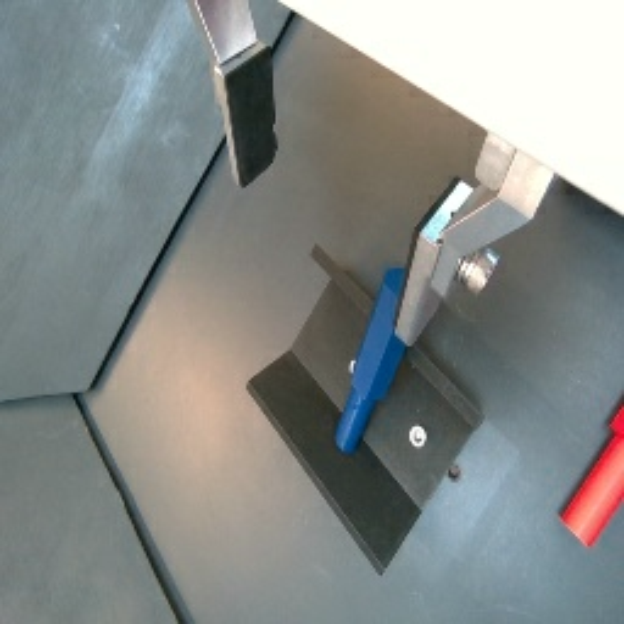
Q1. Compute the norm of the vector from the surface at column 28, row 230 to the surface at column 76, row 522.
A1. 19.0 cm.

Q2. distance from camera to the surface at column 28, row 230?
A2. 32.1 cm.

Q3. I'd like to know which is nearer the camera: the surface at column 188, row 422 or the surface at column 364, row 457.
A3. The surface at column 364, row 457.

